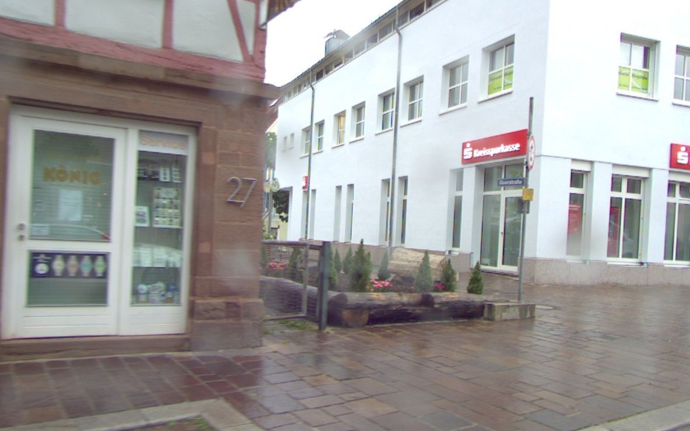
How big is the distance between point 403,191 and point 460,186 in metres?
3.61

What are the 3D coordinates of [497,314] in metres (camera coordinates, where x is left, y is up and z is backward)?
(-2.40, -1.52, -9.25)

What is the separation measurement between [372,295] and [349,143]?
744 inches

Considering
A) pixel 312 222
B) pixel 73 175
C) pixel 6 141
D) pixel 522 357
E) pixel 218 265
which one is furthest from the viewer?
pixel 312 222

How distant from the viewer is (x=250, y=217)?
636 cm

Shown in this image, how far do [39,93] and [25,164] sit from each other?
2.38 ft

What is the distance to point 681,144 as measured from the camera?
692 inches

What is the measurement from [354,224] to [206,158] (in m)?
19.5

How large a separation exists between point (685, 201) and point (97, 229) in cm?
1792

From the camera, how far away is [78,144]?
19.2 ft

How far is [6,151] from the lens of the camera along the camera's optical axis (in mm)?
5266

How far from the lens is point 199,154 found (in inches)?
239

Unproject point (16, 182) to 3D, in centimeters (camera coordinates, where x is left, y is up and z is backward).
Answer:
(316, 31, -530)

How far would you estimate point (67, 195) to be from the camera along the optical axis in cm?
565

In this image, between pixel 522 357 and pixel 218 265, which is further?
pixel 522 357

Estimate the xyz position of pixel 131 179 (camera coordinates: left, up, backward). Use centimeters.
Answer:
(230, 37, -606)

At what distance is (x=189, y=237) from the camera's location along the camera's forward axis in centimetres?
604

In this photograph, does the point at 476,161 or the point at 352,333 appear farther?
the point at 476,161

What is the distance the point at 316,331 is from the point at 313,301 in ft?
1.30

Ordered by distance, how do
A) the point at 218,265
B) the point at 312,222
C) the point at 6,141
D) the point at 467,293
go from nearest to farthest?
the point at 6,141 → the point at 218,265 → the point at 467,293 → the point at 312,222

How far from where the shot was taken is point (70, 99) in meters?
5.42

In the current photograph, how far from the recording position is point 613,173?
17261 millimetres

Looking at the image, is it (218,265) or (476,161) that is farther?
(476,161)
